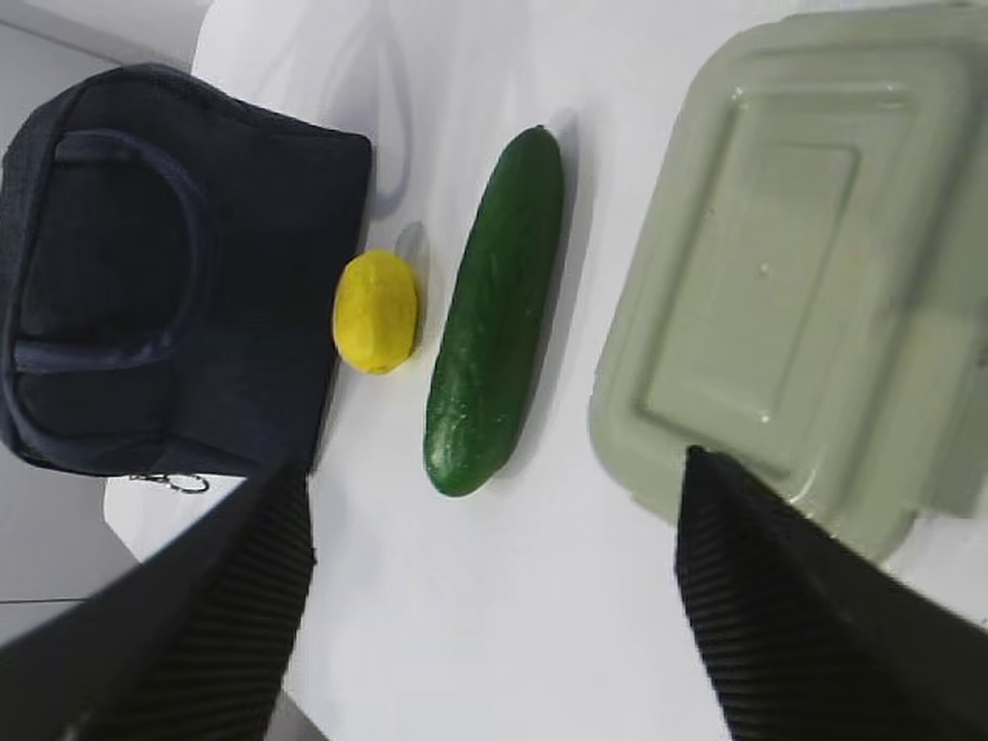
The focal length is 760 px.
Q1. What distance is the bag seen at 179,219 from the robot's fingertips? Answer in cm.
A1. Around 33.5cm to the bag seen at 179,219.

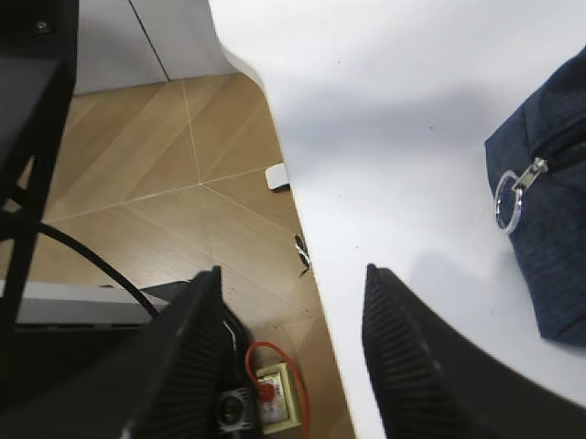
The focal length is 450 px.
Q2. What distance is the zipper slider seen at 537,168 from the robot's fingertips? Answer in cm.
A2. Around 15.2cm to the zipper slider seen at 537,168.

